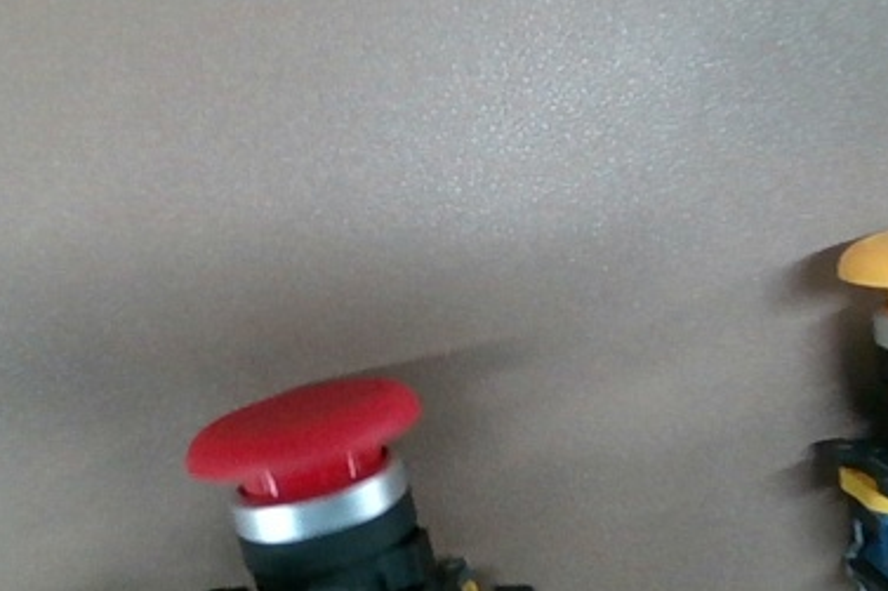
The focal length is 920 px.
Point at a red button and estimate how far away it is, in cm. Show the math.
Location: (307, 441)
Edges: (200, 478), (419, 405)
Span in the image = √((419 − 200)² + (478 − 405)²) = 231 px
Actual span ≈ 3.7 cm
Distance from the camera = focal length × actual span ÷ span in the image = 920 × 3.7 ÷ 231 = 14.7 cm
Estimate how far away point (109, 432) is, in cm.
16.8
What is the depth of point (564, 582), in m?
0.172
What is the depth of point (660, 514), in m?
0.171
